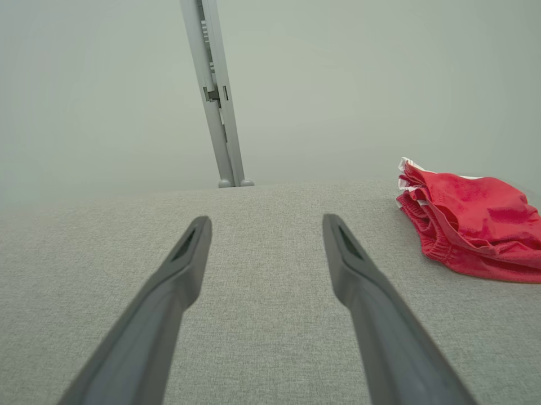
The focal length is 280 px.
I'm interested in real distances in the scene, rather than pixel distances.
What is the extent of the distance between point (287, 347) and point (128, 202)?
398 mm

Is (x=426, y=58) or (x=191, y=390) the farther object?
(x=426, y=58)

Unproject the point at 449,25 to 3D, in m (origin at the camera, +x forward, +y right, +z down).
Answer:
(0.597, 0.385, -0.381)

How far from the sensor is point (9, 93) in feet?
2.393

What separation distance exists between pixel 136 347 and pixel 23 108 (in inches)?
40.42

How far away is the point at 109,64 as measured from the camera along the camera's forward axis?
0.684m

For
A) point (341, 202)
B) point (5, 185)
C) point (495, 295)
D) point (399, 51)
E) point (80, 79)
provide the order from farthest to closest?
point (5, 185) → point (80, 79) → point (399, 51) → point (341, 202) → point (495, 295)

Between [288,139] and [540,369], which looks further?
[288,139]

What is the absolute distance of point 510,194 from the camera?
327 mm

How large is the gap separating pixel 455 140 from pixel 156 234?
2.462ft

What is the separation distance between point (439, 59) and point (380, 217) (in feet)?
1.609

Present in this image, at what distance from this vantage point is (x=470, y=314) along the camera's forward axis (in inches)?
9.64

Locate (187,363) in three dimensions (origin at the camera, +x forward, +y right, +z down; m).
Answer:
(0.229, -0.070, 0.136)

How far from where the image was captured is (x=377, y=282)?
0.260 feet

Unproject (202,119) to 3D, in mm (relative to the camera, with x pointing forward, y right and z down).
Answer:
(749, -188, -227)

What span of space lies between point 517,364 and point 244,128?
2.213ft

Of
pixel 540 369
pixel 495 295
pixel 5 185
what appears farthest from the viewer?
pixel 5 185

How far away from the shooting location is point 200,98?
72.2 cm

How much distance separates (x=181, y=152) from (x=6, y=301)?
1.868 feet

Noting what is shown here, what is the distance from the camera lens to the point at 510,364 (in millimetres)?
208

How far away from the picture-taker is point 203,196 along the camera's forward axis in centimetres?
48.8

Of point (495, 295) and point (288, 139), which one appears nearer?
point (495, 295)

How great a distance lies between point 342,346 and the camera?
0.231 meters
